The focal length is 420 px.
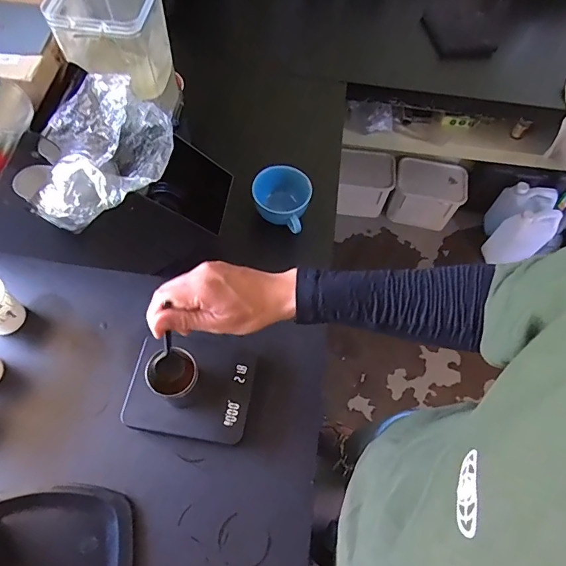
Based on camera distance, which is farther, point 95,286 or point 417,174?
point 417,174

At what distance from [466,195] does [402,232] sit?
0.29 m

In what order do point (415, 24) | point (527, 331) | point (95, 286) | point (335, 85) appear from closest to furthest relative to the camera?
point (527, 331) < point (95, 286) < point (335, 85) < point (415, 24)

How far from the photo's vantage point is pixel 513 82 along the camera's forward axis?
1043 millimetres

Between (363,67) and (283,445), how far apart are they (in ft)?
3.35

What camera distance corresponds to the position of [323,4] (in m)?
1.06

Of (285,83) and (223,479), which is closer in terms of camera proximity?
(223,479)

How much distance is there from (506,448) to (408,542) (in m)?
0.12

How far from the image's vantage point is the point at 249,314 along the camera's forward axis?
411mm

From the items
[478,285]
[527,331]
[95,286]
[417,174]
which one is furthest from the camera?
[417,174]

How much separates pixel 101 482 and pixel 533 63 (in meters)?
1.21

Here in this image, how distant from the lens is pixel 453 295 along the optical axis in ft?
1.37

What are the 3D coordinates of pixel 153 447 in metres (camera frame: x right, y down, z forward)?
(-0.170, 0.216, 0.551)

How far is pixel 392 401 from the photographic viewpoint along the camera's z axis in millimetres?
1547

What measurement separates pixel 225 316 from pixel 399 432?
0.27 meters

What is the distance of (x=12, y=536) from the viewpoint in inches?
19.60

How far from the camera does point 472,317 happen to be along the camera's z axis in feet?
1.34

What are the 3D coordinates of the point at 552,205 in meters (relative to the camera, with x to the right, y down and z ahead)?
(1.090, -0.312, 1.697)

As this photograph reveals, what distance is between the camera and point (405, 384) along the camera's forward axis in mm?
1548

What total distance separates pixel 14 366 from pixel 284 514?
432 mm

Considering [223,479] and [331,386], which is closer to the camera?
[223,479]

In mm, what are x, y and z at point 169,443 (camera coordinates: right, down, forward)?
(-150, 211, 553)

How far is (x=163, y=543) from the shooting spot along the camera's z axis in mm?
512
